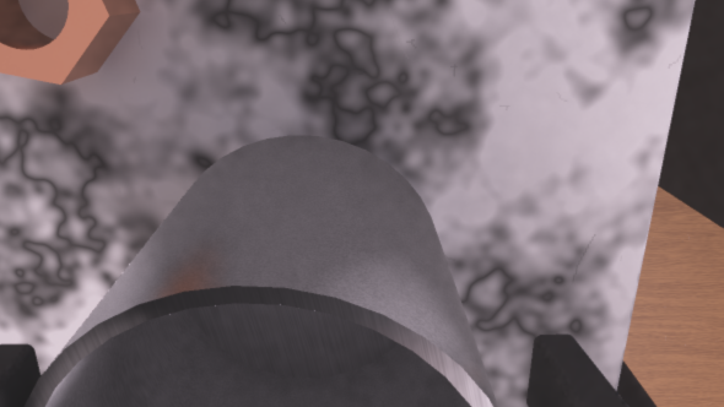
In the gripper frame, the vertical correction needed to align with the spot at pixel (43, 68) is 5.3 cm up.
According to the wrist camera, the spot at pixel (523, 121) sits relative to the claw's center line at 3.5 cm up.
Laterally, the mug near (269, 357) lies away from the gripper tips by 1.2 cm left.
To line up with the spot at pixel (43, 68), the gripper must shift left.
